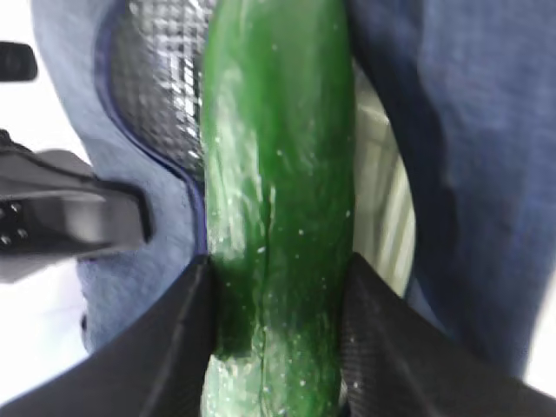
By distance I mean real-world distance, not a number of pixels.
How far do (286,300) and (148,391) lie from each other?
4.6cm

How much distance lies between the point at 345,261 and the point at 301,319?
0.70 inches

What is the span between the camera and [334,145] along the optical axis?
0.098m

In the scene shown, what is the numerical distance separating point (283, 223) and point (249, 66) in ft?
0.117

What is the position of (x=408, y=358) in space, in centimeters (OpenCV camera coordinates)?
(2.1, 2.7, 7.1)

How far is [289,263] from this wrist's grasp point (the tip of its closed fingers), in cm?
2.3

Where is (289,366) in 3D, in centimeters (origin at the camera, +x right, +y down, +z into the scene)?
(0.2, 4.3, 10.7)

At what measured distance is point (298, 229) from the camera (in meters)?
0.099

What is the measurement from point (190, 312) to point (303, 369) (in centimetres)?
3.7

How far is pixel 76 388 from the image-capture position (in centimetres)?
6.2

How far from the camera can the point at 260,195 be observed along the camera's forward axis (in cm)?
9.7

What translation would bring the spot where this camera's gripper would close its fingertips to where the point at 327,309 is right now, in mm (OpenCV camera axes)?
(13, 4, -14)

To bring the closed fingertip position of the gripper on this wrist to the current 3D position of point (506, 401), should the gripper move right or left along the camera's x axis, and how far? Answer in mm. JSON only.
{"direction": "right", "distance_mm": 32}

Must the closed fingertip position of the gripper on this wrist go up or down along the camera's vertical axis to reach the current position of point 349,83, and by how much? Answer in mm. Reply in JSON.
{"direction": "up", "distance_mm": 51}

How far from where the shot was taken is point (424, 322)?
83 mm

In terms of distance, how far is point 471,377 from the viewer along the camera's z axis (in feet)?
0.213

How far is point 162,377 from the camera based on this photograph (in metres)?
0.065

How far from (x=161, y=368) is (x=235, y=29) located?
0.221 ft

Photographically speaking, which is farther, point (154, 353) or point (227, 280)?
point (227, 280)

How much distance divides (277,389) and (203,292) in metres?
0.033

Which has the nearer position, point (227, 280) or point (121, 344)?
point (121, 344)

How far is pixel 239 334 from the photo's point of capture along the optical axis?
4.17 inches

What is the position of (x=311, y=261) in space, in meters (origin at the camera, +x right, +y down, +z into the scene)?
(0.008, 0.016, 0.102)

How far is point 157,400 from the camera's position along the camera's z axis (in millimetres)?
61

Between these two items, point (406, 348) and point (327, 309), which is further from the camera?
point (327, 309)
